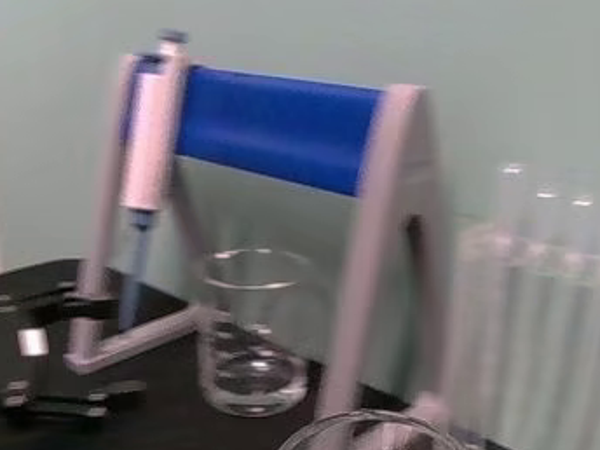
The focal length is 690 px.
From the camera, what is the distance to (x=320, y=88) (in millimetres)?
459

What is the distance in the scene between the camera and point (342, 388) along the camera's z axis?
432mm

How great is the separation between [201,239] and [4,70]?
1.457 feet

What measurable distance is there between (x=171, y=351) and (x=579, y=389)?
0.372m

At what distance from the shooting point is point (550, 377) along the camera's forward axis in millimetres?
469

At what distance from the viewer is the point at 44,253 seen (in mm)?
1005

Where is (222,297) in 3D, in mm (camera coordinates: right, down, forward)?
(-59, 56, 525)

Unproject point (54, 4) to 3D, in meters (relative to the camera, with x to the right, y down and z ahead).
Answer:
(-0.281, -0.253, 0.827)

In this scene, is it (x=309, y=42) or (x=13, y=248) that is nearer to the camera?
(x=309, y=42)

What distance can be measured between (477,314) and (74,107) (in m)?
0.591

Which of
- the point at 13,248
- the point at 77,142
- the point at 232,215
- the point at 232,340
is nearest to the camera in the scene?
the point at 232,340

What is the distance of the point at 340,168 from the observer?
44.5cm

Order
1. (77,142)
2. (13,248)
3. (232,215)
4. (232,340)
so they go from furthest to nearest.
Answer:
1. (13,248)
2. (77,142)
3. (232,215)
4. (232,340)

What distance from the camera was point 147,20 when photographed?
28.18 inches

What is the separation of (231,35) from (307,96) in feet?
0.673

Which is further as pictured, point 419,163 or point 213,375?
point 213,375

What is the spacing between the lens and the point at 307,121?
46.3 centimetres

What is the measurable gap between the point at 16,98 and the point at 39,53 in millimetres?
98

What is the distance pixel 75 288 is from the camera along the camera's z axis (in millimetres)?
449

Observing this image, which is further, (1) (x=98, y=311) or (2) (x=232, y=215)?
(2) (x=232, y=215)

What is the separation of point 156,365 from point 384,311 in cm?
21.6

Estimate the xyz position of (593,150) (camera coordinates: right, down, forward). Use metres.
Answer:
(0.186, -0.047, 0.429)

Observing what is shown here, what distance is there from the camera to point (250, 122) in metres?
0.499
